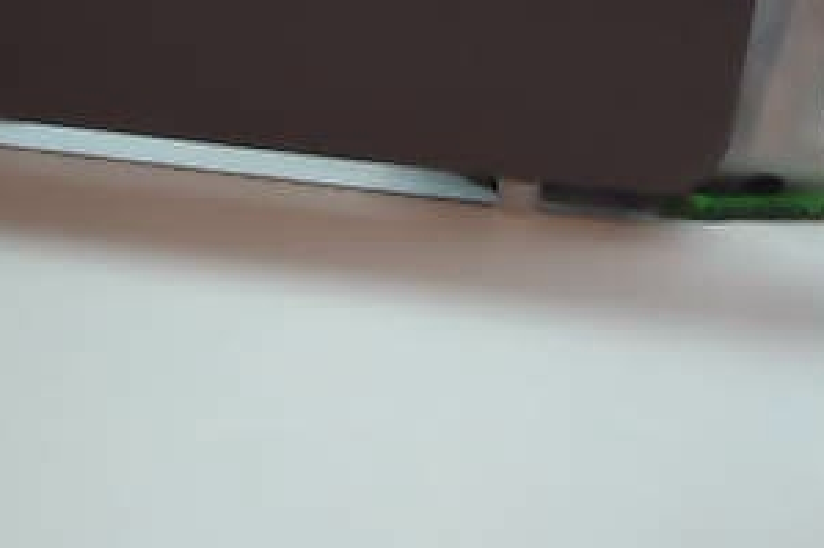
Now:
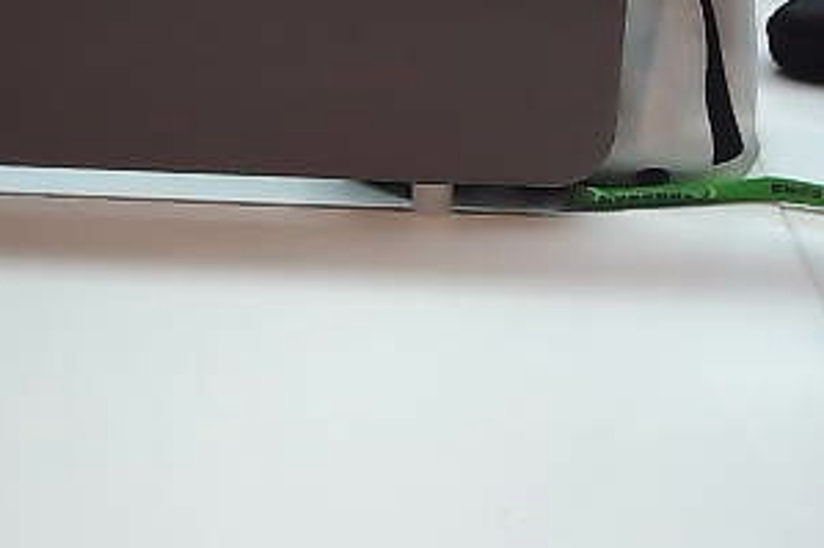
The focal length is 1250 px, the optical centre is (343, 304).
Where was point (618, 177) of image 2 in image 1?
[727, 183]
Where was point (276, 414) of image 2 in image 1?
[332, 473]
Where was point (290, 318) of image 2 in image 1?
[355, 343]
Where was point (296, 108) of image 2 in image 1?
[377, 91]
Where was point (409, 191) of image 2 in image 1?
[494, 184]
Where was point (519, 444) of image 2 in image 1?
[597, 538]
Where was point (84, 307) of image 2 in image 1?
[135, 311]
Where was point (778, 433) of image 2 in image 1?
out of view
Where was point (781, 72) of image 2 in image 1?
out of view
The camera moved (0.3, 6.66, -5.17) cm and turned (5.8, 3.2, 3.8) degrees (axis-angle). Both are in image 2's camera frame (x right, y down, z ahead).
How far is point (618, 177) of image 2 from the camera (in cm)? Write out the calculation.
Match in image 1: (727, 183)
Lens distortion: small
Corrected for the turn = (727, 183) rotated by (-5.8, -3.2, -3.8) degrees = (645, 288)
Disparity in y = 288 − 177 = 111 px
Pixels from centre = 288 − 304 = -16 px
Depth = (focal length × move down − pixels from centre × move ahead) ÷ disparity = (1250 × 6.66 − (-16) × (-5.17)) ÷ 111 = (8325 − 82.72) ÷ 111 = 8242.28 ÷ 111 = 74.3 cm
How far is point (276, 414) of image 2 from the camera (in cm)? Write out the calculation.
Match in image 1: (332, 473)
Lens distortion: small
Corrected for the turn = (332, 473) rotated by (-5.8, -3.2, -3.8) degrees = (277, 607)
Disparity in y = 607 − 414 = 193 px
Pixels from centre = 607 − 304 = 303 px
Depth = (focal length × move down − pixels from centre × move ahead) ÷ disparity = (1250 × 6.66 − 303 × (-5.17)) ÷ 193 = (8325 − (-1566.51)) ÷ 193 = 9891.51 ÷ 193 = 51.3 cm
